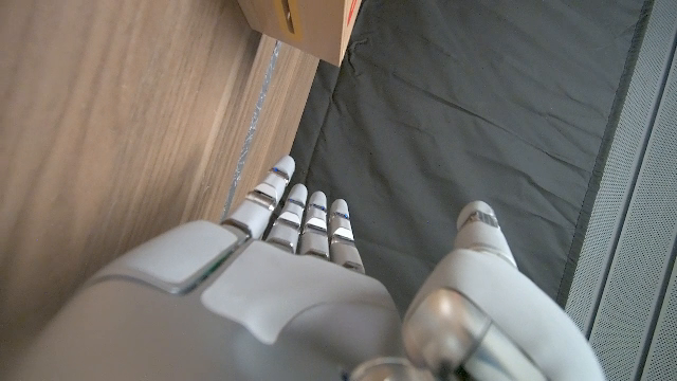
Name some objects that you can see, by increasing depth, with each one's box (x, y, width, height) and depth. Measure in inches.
- brown cardboard box: [238, 0, 124, 66], 6.8 in
- black cloth: [292, 0, 351, 311], 23.0 in

